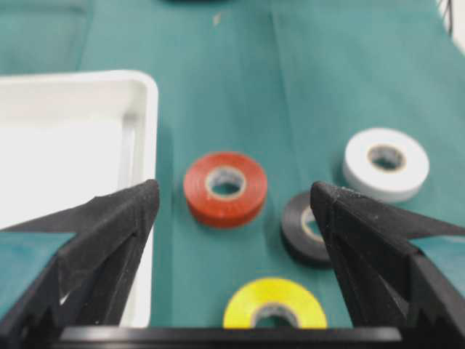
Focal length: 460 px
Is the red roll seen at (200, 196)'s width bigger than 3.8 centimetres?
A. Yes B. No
A
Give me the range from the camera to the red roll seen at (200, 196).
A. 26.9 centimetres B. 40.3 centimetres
B
